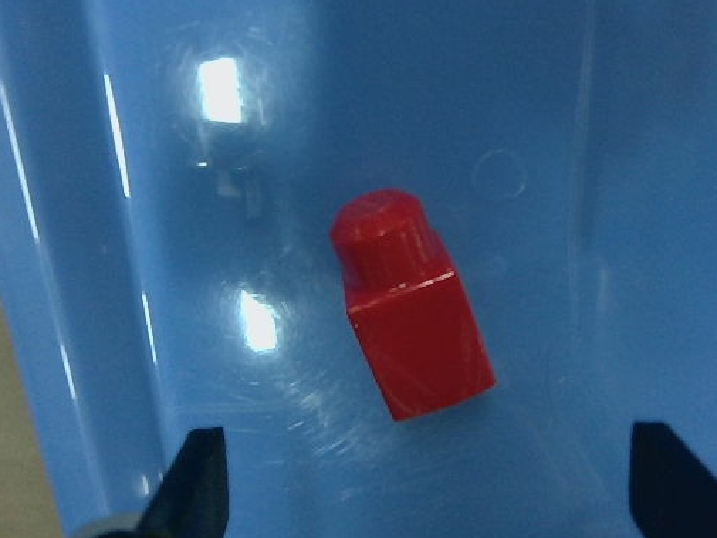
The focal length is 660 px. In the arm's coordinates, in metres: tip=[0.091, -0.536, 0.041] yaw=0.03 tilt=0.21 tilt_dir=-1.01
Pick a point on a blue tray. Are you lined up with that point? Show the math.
Blue tray: pixel (196, 51)
Going straight down, the gripper lands at: (412, 396)
Gap right in the picture ≈ -0.052 m
Gap up in the picture ≈ 0.091 m
Picture right, in the arm's axes = (cos(yaw), sin(yaw)) = (cos(0.03), sin(0.03)) = (1.000, 0.030)
Picture up, in the arm's axes = (-sin(yaw), cos(yaw)) = (-0.030, 1.000)
Move = gap right · picture right + gap up · picture up = -0.052 · (1.000, 0.030) + 0.091 · (-0.030, 1.000) = (-0.055, 0.089) m
New position = tip + move = (0.091, -0.536) + (-0.055, 0.089) = (0.036, -0.447) m
Length of the move = √((-0.055)² + 0.089²) = 0.105 m
Lined up (within 0.02 m)? 0.105 ≥ 0.02, so no
